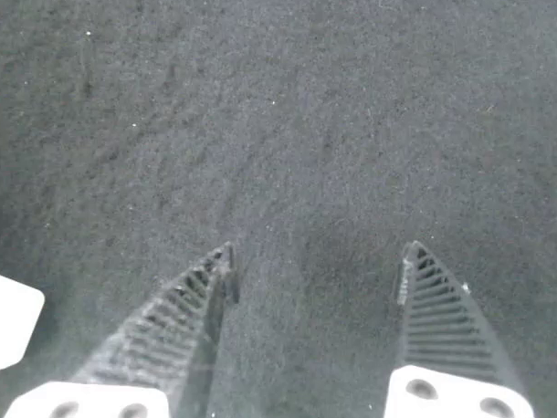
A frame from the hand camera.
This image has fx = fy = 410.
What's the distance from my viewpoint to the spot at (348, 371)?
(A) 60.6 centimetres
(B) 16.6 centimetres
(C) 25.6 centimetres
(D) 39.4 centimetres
(B) 16.6 centimetres
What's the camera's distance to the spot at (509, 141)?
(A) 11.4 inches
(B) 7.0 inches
(B) 7.0 inches
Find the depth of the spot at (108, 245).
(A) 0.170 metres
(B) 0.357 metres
(A) 0.170 metres
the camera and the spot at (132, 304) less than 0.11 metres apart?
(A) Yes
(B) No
(B) No
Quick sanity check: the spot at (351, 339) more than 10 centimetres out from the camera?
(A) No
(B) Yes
(B) Yes
